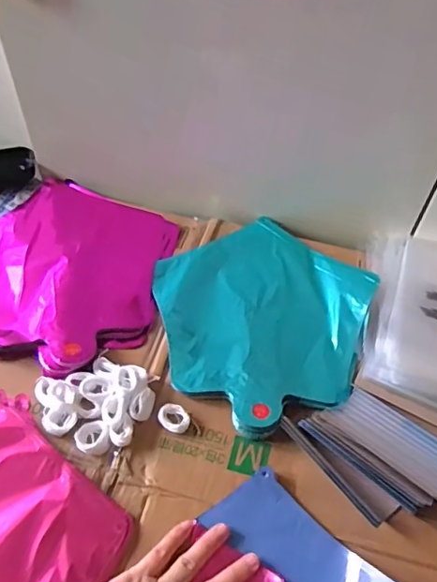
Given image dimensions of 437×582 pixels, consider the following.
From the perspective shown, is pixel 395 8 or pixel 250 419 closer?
pixel 250 419

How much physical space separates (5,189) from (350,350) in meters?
0.468

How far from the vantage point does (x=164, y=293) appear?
1.861ft

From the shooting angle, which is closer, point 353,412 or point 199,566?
point 199,566

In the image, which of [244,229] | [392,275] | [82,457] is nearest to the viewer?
[82,457]

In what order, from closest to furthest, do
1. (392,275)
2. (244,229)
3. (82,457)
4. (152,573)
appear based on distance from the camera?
(152,573) → (82,457) → (392,275) → (244,229)

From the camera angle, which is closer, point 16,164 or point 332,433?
point 332,433

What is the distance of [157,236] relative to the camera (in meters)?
0.630

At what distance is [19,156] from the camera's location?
704 millimetres

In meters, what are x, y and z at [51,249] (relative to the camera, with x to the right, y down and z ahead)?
(-0.189, -0.044, 0.597)

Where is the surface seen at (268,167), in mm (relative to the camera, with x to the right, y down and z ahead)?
(62, -152, 682)

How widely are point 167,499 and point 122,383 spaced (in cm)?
11.1

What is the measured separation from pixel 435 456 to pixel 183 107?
45.9cm

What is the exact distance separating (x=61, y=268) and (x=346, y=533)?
1.267 feet

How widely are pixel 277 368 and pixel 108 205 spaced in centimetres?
30.9

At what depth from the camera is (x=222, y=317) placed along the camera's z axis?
0.547m

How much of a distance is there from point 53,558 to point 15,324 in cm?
23.5

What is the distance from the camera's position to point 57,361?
500 mm

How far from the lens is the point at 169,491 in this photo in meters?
0.439

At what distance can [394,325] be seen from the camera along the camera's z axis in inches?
20.43

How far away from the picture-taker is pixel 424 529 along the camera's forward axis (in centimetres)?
43.3

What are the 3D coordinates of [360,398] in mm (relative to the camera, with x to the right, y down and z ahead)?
(132, 102, 490)

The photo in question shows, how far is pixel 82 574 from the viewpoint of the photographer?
388 mm
